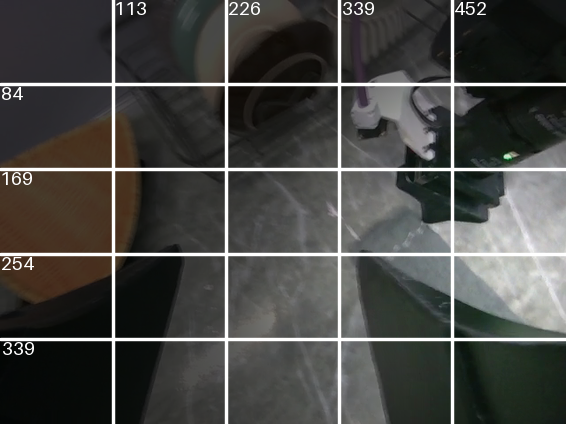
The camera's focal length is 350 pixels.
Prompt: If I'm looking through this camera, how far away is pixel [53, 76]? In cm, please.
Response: 41.8

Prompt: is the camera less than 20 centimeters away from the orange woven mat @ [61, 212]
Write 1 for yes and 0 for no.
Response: 0

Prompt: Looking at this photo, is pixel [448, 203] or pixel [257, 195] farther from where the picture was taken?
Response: pixel [257, 195]

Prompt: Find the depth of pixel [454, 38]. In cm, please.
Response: 20.9

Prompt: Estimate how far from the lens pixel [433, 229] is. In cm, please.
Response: 41.6

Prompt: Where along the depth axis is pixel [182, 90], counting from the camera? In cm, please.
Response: 49.8

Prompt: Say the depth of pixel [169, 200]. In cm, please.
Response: 45.2

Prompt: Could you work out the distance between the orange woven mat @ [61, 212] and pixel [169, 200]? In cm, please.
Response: 12.9

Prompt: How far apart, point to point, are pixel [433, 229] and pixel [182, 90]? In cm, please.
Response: 39.0

